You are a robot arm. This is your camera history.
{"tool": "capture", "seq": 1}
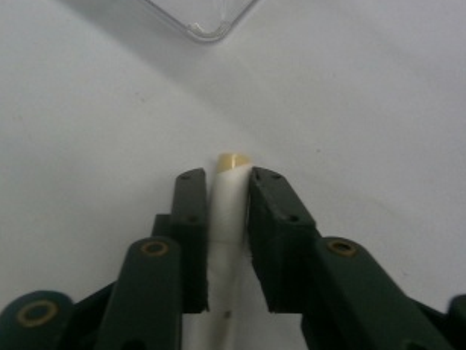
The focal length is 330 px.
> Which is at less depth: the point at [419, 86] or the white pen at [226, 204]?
The white pen at [226, 204]
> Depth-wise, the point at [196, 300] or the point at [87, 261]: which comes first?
The point at [196, 300]
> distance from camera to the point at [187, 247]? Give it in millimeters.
73 millimeters
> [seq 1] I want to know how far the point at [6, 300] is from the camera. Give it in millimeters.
101 millimeters
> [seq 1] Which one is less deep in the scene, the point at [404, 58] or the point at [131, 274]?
The point at [131, 274]
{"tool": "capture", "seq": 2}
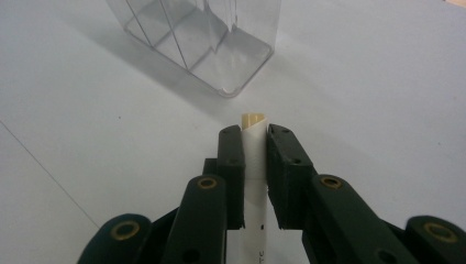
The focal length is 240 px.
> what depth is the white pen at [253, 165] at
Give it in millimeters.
97 millimeters
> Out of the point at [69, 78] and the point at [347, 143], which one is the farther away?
The point at [69, 78]
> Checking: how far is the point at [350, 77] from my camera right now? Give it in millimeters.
176 millimeters
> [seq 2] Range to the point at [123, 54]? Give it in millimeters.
200 millimeters
